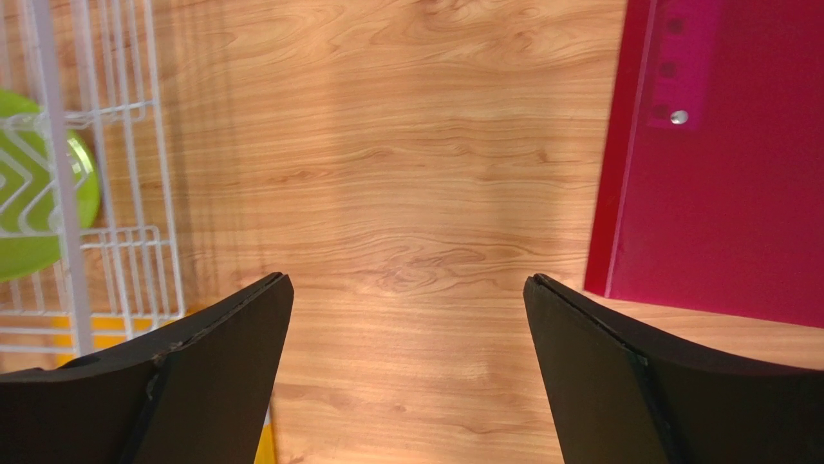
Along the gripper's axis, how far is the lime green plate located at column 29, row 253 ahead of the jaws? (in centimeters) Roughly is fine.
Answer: About 11 cm
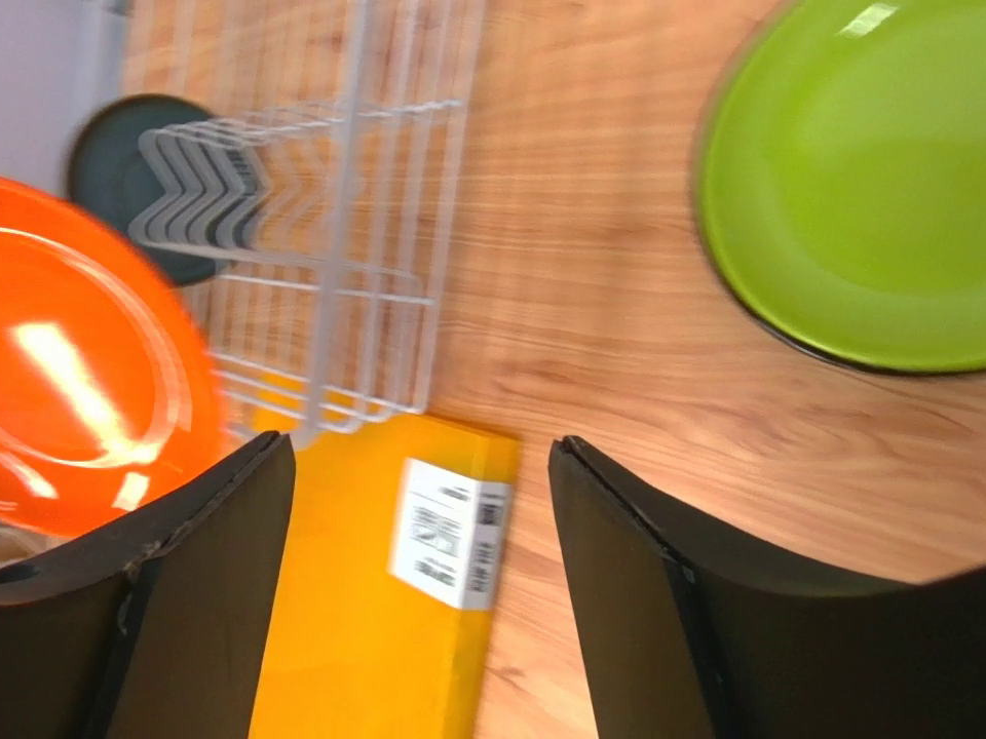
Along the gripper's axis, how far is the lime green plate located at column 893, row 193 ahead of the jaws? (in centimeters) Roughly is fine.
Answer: About 12 cm
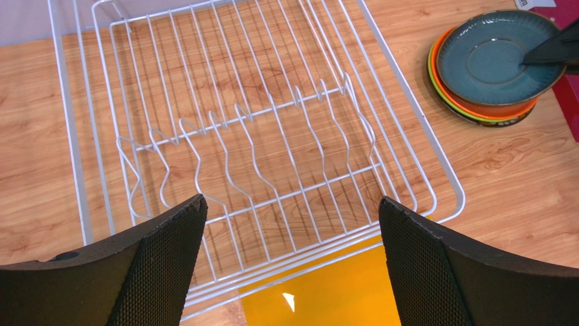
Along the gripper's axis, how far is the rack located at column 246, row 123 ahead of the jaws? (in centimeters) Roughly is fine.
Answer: About 21 cm
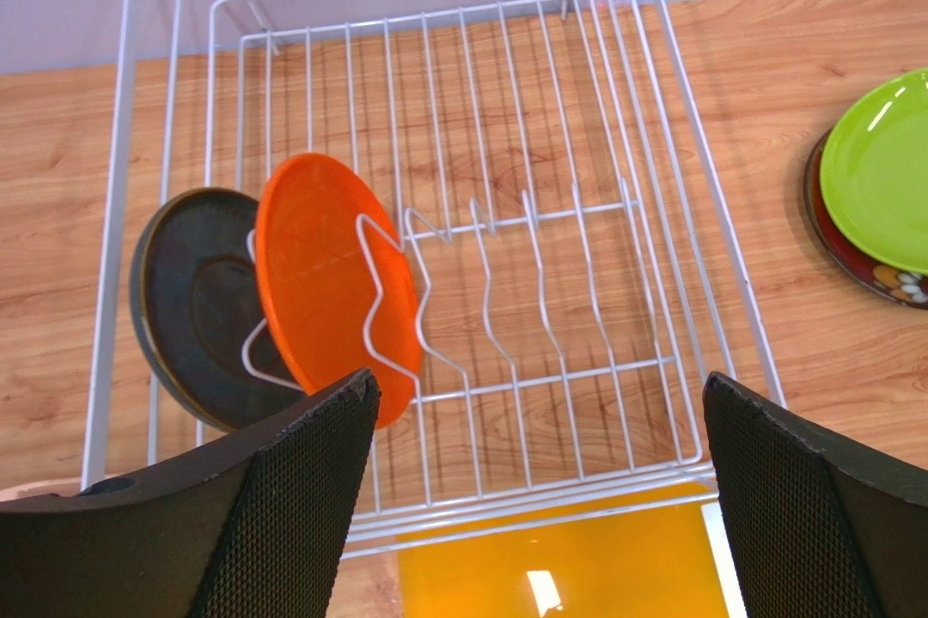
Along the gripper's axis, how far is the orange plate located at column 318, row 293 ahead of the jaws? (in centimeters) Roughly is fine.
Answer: About 10 cm
